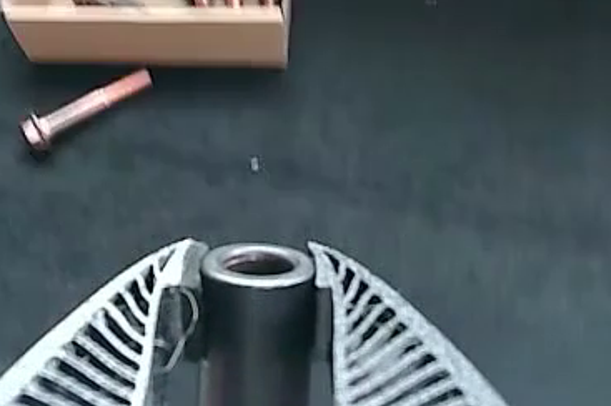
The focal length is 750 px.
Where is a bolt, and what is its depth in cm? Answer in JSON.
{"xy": [87, 110], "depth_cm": 42.1}
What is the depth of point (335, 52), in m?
0.447
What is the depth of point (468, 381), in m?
0.098
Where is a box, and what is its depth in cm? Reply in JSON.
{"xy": [145, 35], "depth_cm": 42.4}
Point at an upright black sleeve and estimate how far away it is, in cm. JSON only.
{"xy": [258, 380], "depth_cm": 12.5}
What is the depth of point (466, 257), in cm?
37.0
